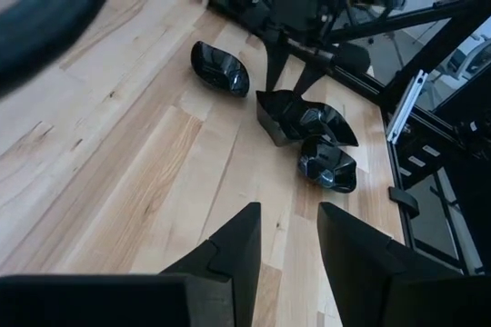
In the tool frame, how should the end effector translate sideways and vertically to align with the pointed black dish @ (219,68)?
left by 7.3 cm, then up by 4.4 cm
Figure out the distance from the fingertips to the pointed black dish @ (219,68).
33.7 cm
